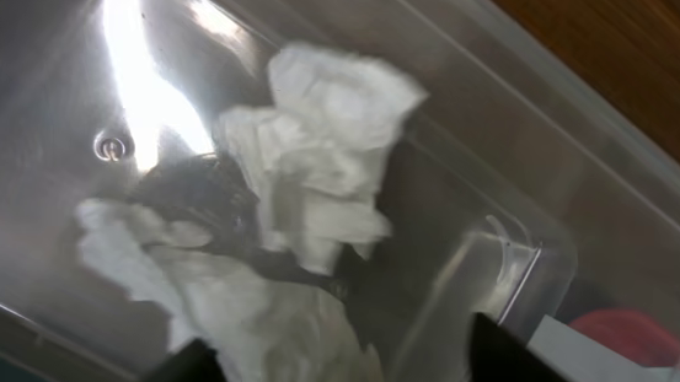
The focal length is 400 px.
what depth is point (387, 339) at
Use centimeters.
I'd estimate 20.4cm.
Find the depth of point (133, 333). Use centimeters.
Depth: 18.5cm.
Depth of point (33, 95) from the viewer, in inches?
About 7.0in from the camera.
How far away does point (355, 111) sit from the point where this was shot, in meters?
That's 0.185m.
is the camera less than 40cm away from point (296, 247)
yes
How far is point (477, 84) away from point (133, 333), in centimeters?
Around 21.2cm, point to point.
